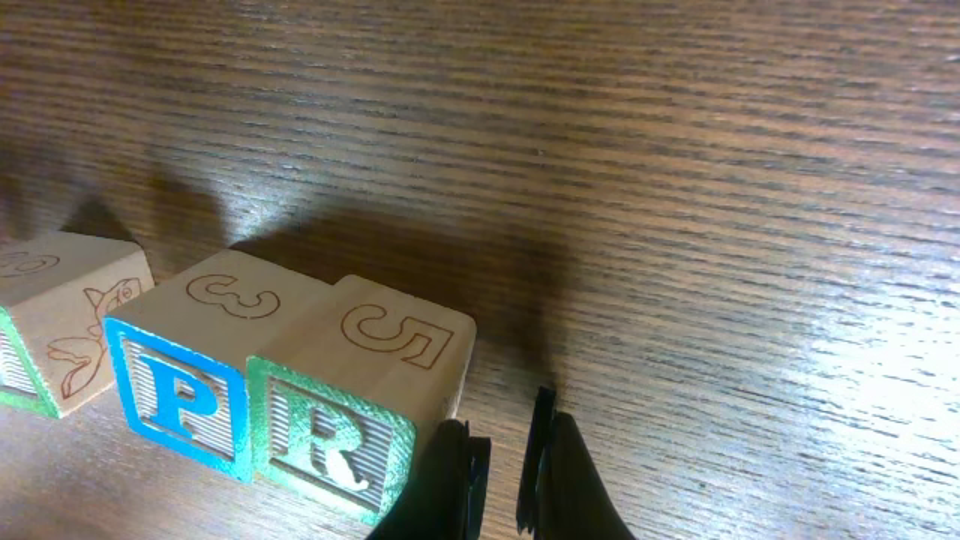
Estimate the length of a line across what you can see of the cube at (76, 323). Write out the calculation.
Actual size ~ 4.2 cm
Edges: (76, 234), (76, 408)
Size in the image = 408 - 234 = 174 px
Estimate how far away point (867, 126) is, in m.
0.065
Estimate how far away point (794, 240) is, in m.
0.074
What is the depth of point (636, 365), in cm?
9.1
